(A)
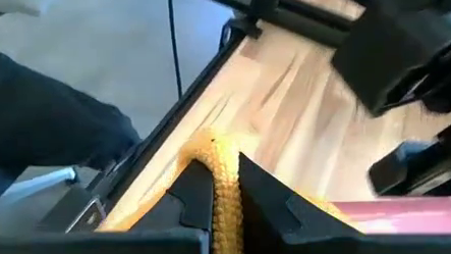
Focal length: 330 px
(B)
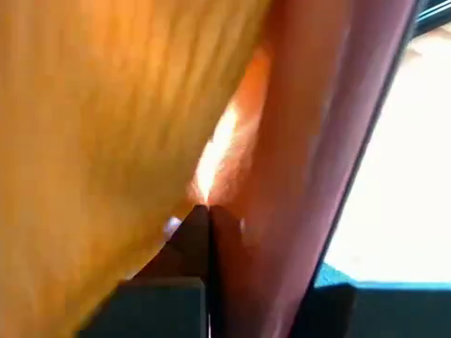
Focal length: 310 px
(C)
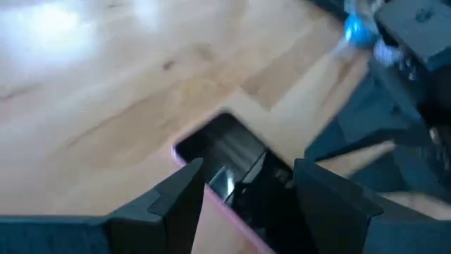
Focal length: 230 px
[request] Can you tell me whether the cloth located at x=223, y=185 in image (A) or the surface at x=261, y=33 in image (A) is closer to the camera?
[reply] cloth located at x=223, y=185 in image (A)
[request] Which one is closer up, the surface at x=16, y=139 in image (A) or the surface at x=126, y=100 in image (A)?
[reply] surface at x=16, y=139 in image (A)
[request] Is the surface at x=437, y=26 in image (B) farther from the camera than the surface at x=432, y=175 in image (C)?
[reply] yes
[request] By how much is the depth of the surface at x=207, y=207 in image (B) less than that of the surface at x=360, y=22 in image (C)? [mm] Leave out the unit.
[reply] 266
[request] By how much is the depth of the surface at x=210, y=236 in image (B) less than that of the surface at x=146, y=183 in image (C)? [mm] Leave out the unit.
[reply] 83
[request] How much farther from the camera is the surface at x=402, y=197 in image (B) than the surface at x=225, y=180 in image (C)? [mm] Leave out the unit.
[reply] 85
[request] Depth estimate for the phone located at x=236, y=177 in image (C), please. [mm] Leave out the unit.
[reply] 187
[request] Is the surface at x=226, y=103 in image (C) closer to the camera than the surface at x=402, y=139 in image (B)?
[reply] yes
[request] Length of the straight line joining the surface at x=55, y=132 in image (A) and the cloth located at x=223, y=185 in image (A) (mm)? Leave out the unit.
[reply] 344
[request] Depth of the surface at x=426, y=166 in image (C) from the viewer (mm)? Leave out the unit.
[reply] 163
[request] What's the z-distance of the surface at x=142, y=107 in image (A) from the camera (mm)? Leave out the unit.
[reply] 1173
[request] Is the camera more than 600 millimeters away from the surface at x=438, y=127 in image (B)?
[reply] no
